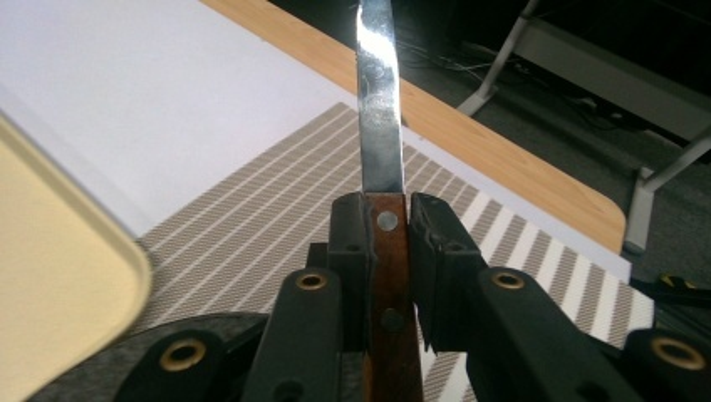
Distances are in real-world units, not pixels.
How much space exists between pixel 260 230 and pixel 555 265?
22.1cm

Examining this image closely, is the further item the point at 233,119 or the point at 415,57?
the point at 415,57

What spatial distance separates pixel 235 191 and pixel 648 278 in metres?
1.433

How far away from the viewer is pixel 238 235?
0.776 feet

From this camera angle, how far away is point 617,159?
1586 millimetres

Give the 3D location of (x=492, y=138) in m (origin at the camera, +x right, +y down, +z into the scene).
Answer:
(0.148, -0.068, 0.393)

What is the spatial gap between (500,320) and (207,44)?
389 mm

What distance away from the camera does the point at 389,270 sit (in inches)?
3.47

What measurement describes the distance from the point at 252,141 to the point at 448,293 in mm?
248

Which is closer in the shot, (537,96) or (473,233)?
(473,233)

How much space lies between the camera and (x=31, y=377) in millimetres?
166

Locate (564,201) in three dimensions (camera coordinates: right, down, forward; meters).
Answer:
(0.204, 0.001, 0.354)

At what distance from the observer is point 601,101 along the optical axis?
165.8 cm

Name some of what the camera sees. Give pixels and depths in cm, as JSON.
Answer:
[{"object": "knife", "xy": [379, 143], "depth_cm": 10.4}]

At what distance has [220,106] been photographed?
0.308 m

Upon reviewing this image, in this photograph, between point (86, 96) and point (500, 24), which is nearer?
point (86, 96)

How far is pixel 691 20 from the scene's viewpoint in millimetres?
1182

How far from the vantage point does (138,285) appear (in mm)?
199
